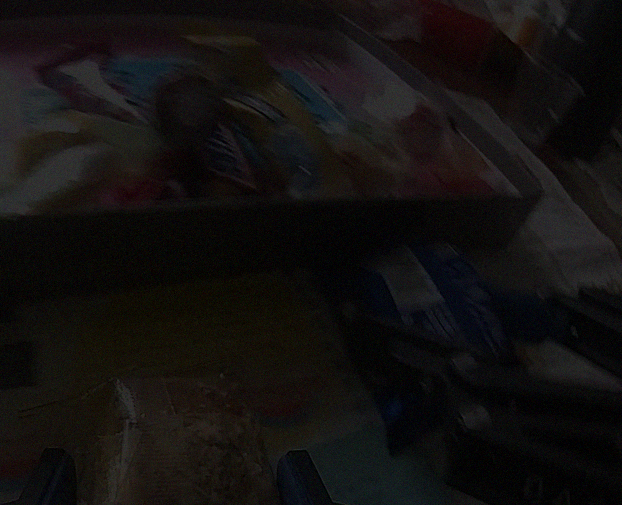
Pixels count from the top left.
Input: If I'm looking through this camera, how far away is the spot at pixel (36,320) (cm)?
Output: 13.7 cm
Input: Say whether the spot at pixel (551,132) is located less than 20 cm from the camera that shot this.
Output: Nope
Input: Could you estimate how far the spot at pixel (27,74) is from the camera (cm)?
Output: 22.7 cm
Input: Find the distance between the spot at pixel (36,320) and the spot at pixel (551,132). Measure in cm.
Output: 49.0 cm
